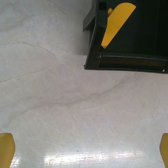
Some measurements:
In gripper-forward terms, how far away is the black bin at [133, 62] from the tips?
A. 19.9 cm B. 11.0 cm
B.
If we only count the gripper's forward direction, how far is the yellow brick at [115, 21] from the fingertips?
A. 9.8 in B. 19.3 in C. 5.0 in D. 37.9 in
C.
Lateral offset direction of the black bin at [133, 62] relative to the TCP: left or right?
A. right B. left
A.
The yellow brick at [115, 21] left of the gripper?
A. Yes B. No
B.
